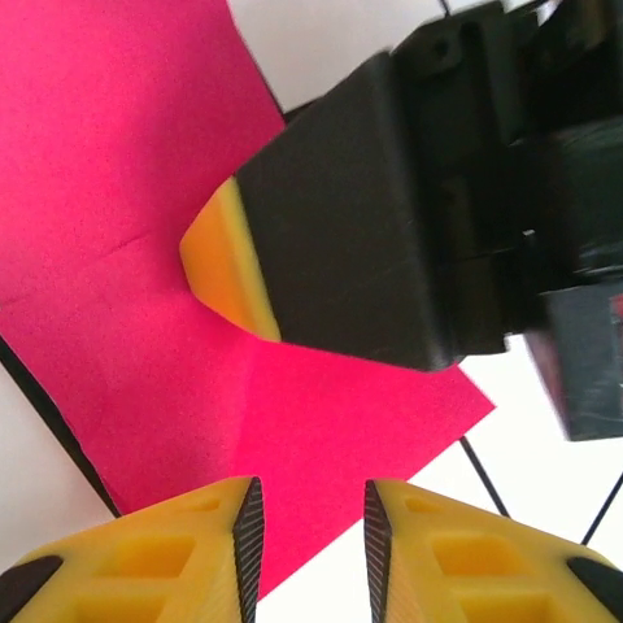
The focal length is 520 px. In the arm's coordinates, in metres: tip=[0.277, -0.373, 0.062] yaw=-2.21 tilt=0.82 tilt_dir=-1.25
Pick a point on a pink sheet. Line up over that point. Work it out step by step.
Pink sheet: at (70, 129)
Where the gripper would land: (215, 473)
Gap right in the picture ≈ -0.043 m
Gap up in the picture ≈ 0.085 m
Picture right, in the arm's axes = (cos(yaw), sin(yaw)) = (cos(-2.21), sin(-2.21)) = (-0.597, -0.803)
Picture up, in the arm's axes = (-sin(yaw), cos(yaw)) = (0.803, -0.597)
Move = gap right × picture right + gap up × picture up = -0.043 × (-0.597, -0.803) + 0.085 × (0.803, -0.597) = (0.094, -0.016) m
Goal = tip + move = (0.277, -0.373) + (0.094, -0.016) = (0.371, -0.389) m
Distance to move = √(0.094² + (-0.016)²) = 0.095 m
Lined up already (within 0.02 m)? 0.095 ≥ 0.02, so no
